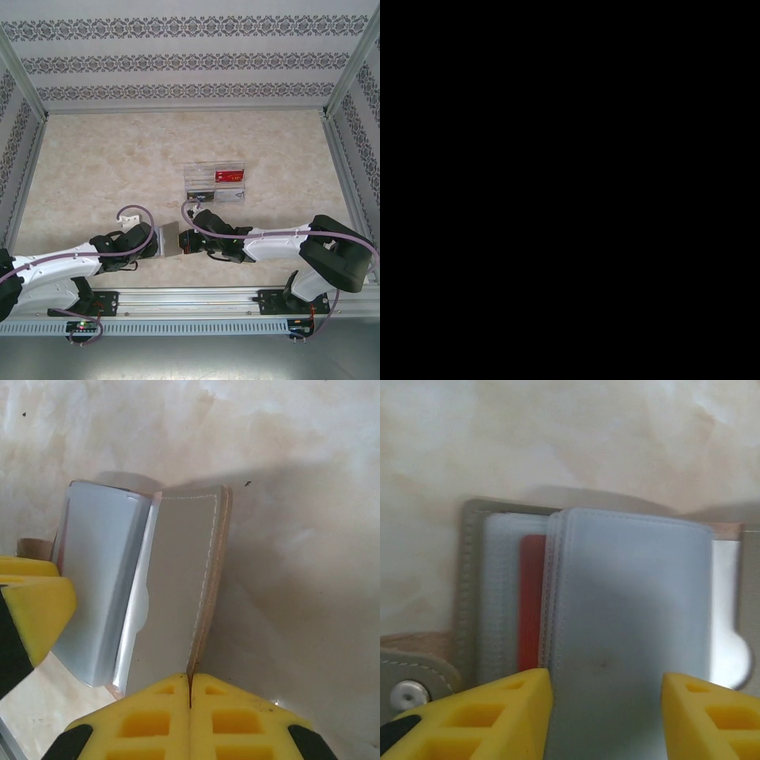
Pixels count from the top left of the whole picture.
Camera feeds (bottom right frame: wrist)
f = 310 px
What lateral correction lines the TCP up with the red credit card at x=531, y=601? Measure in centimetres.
left 2.7cm
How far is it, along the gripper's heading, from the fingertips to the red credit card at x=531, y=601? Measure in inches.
approximately 1.0in
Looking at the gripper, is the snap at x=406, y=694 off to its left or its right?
left
